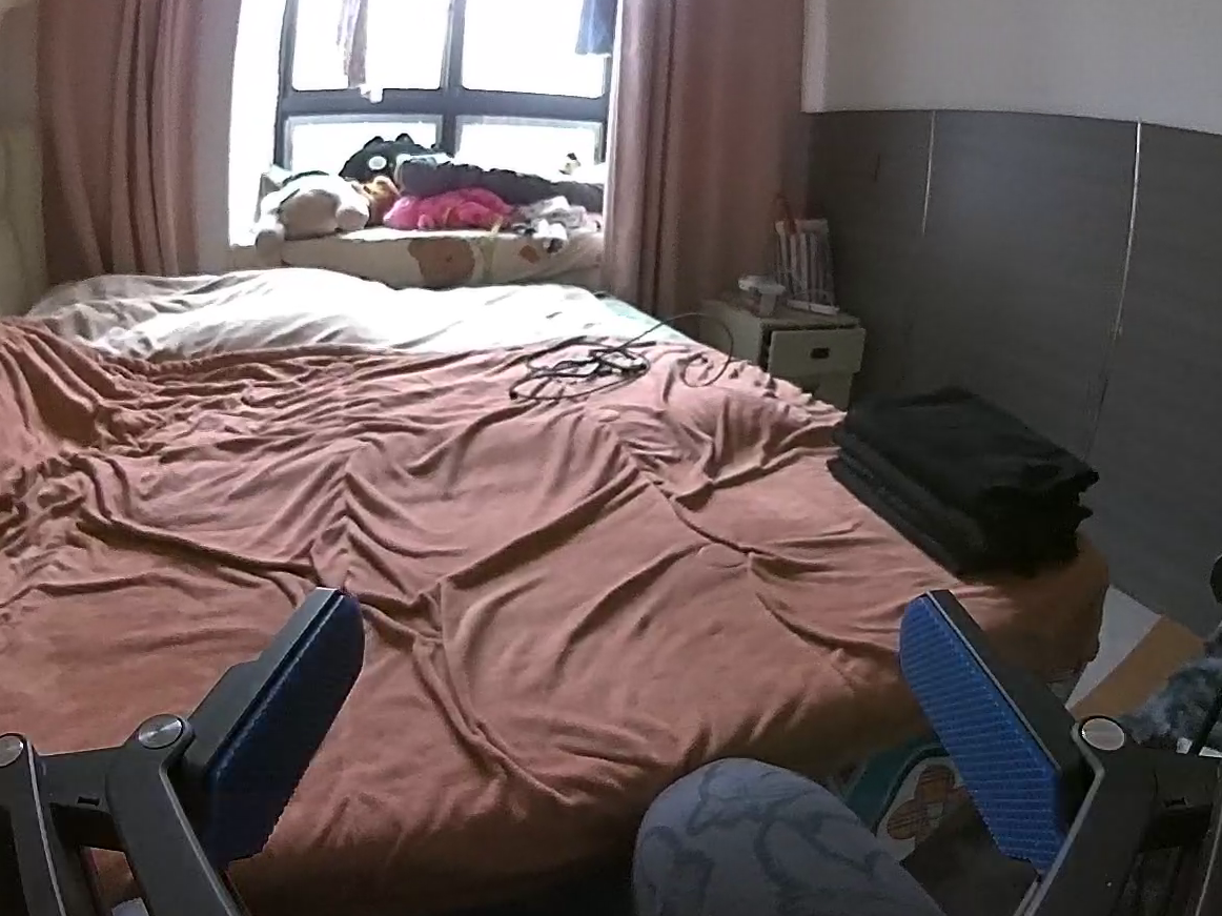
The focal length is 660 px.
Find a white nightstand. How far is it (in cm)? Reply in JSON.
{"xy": [816, 353], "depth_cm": 194.4}
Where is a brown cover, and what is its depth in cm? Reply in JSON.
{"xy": [611, 591], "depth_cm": 57.9}
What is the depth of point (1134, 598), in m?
1.204
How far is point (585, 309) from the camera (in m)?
1.681
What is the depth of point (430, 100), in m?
2.431
